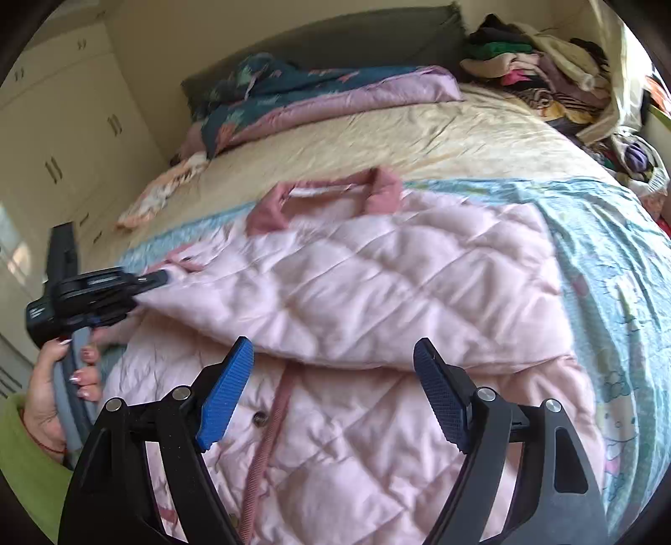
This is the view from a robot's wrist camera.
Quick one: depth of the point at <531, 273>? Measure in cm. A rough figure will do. 17 cm.
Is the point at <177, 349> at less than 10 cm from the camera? No.
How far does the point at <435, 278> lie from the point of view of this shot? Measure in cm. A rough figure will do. 20 cm.
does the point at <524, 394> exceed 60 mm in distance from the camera Yes.
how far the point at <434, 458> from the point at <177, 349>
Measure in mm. 288 mm.
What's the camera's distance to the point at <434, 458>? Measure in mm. 128 mm.
